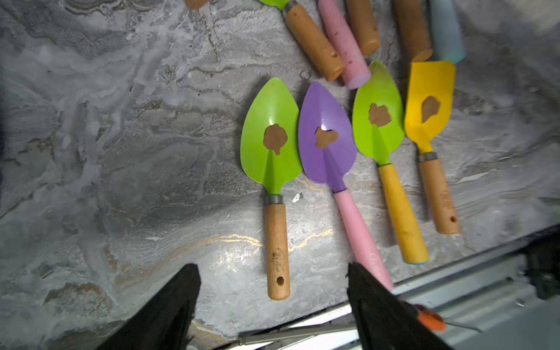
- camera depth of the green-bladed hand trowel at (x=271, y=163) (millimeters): 210
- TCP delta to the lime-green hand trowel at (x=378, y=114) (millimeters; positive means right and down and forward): (124, -33, 175)
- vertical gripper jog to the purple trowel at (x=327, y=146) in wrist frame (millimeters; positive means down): -5
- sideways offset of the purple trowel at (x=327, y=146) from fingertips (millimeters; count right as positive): 60
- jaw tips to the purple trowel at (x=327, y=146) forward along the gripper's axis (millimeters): 148
